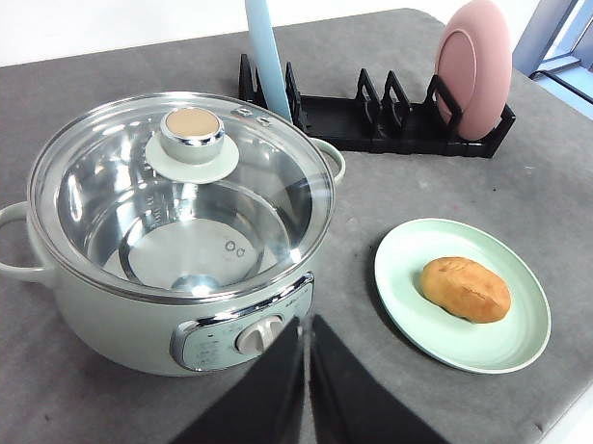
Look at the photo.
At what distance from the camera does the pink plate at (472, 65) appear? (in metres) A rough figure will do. 0.60 metres
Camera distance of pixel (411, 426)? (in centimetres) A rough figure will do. 8 centimetres
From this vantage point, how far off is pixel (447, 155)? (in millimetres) 696 millimetres
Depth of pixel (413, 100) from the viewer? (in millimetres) 791 millimetres
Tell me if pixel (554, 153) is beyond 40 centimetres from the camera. yep
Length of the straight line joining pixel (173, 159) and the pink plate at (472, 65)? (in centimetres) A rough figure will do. 46 centimetres
